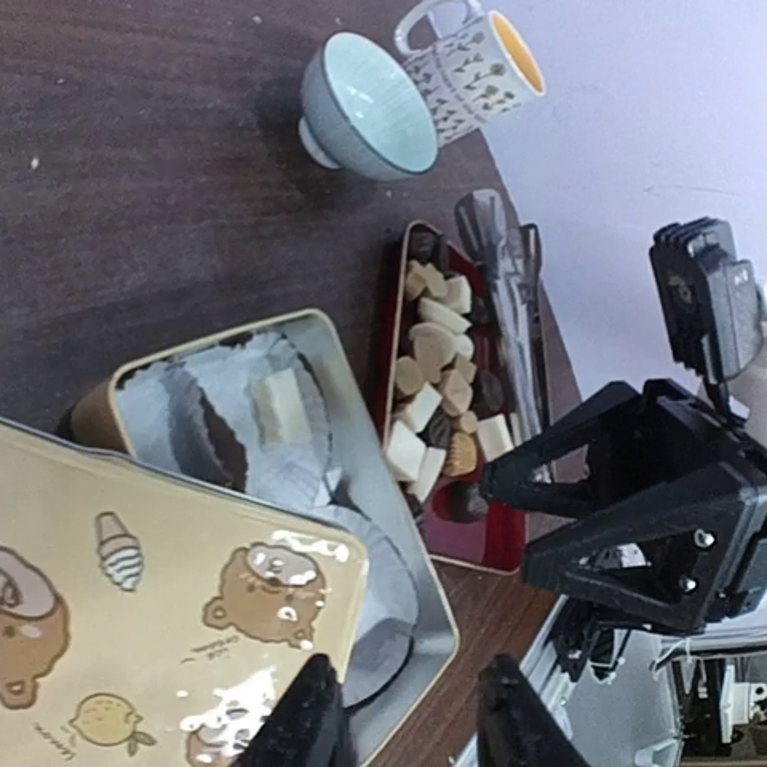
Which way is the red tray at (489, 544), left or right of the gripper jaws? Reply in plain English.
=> Compared with the jaws, the red tray at (489, 544) is off to the right.
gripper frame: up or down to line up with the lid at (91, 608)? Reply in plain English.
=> In the end effector's frame, the vertical direction toward the lid at (91, 608) is down.
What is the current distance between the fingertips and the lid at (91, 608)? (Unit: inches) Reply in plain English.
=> The lid at (91, 608) is located 3.9 inches from the end effector's fingertips.
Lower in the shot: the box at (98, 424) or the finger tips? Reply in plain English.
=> The finger tips are lower in the shot.
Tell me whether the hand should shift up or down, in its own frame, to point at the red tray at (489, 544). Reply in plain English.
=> To aim directly at the red tray at (489, 544), the end effector must shift, in its own frame, down.
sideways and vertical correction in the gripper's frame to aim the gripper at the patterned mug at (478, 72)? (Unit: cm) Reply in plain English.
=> In the gripper frame, pointing the fingers straight at the patterned mug at (478, 72) calls for a shift of 5.3 centimeters right and 17.1 centimeters up.
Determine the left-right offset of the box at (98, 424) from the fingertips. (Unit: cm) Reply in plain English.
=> To line the gripper up with the box at (98, 424), it needs to move 10.8 centimeters left.
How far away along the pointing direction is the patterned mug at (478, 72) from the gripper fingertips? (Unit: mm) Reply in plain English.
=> The gripper's remaining advance to be level with the patterned mug at (478, 72) is 385 millimeters.
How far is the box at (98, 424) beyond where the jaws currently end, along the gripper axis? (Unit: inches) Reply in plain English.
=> The axial distance from the jaws to the box at (98, 424) is 3.3 inches.
